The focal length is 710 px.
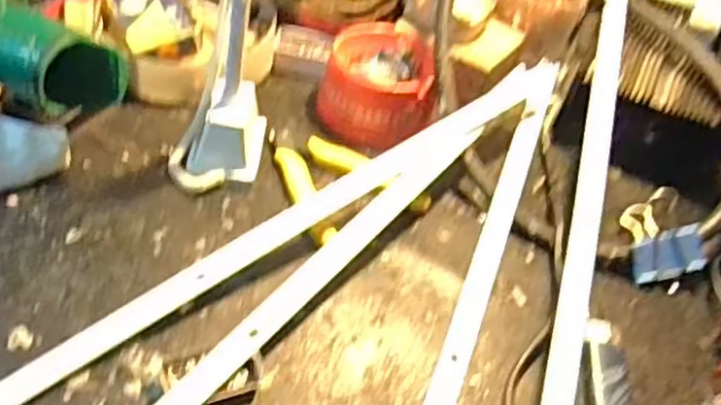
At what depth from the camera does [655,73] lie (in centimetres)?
53.7

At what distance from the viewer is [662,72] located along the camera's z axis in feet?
1.764

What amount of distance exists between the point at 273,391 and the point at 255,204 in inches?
5.39

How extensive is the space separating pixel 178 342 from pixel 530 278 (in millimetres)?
219

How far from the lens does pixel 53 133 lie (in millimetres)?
418

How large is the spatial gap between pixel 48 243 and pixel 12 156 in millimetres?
60

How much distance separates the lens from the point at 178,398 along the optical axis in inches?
13.18

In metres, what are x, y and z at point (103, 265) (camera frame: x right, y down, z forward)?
(-0.147, 0.036, 0.392)

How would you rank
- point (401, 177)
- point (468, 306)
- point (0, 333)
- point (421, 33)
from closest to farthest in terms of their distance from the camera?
point (0, 333), point (468, 306), point (401, 177), point (421, 33)

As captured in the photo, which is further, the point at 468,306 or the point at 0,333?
the point at 468,306

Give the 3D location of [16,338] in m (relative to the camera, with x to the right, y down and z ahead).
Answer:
(-0.178, 0.070, 0.350)

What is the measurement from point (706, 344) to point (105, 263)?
0.357 metres

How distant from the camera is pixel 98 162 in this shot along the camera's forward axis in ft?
1.473

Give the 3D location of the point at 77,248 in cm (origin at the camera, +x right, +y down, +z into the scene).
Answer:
(-16.4, 2.6, 39.7)

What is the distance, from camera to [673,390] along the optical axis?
41.1 cm

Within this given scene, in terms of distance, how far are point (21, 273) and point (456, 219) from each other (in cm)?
27.1

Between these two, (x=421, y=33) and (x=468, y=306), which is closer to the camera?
(x=468, y=306)

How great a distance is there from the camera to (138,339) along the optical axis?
361 millimetres

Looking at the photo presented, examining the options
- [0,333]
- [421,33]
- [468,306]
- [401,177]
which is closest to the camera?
[0,333]

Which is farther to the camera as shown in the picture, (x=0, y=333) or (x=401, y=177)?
(x=401, y=177)

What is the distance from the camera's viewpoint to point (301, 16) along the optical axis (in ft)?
1.881

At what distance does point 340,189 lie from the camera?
0.447 metres
